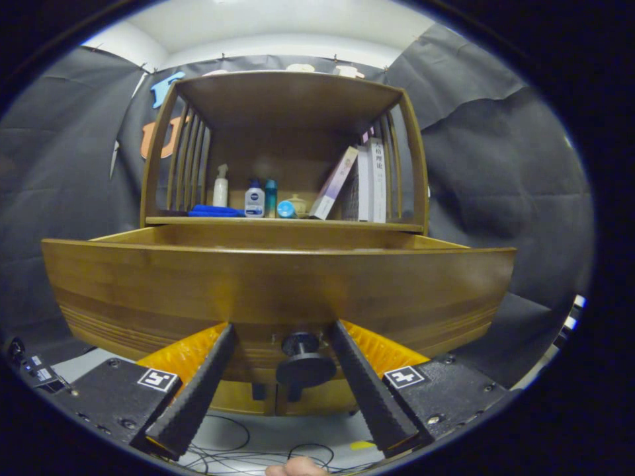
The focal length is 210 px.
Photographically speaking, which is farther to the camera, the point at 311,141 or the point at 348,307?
the point at 311,141

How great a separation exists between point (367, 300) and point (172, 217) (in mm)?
344

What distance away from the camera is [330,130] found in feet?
2.144

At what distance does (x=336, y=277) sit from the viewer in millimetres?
136

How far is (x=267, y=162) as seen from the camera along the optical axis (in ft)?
2.130

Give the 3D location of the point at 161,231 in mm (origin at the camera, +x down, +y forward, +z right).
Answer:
(-15, 301, -271)

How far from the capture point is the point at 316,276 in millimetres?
133

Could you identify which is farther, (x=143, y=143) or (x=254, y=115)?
(x=143, y=143)

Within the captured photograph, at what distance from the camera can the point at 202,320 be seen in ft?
0.408

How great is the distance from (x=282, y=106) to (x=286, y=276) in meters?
0.583

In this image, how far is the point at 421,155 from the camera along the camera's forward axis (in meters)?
0.382

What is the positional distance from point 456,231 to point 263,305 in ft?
3.502

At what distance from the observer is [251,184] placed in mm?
618

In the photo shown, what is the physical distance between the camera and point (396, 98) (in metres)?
0.404

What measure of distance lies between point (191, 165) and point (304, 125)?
0.390 meters

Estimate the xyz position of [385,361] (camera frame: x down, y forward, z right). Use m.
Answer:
(0.074, 0.090, 0.040)

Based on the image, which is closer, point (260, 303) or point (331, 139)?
point (260, 303)

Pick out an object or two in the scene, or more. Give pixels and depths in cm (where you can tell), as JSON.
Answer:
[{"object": "wooden drawer", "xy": [276, 290], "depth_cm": 13.0}, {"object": "white spray bottle", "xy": [220, 188], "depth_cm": 59.1}, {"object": "lotion bottle", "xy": [254, 200], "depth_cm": 60.9}, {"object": "slatted wooden hutch", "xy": [286, 99], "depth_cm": 44.9}, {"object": "dark round knob", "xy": [304, 362]}]
